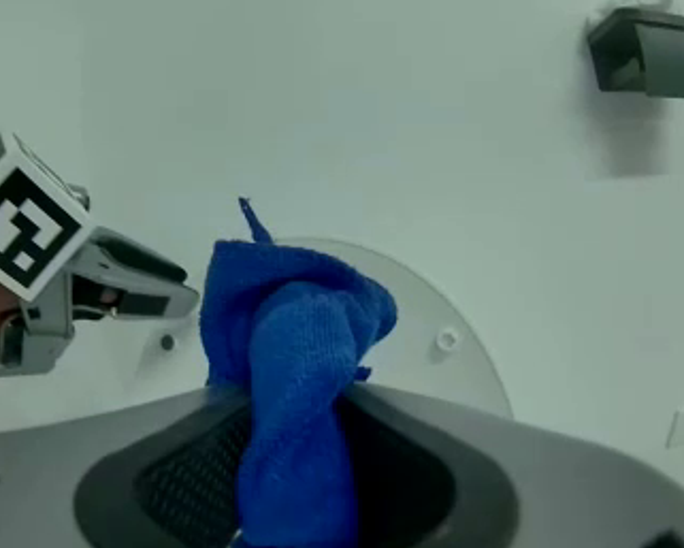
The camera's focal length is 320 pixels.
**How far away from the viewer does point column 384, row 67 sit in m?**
0.453 m

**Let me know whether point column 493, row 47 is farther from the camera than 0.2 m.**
yes

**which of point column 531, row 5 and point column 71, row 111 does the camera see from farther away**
point column 71, row 111

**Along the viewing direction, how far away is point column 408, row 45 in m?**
0.440 m

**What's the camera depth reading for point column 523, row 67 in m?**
0.423 m

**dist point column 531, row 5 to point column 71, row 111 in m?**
0.938 m

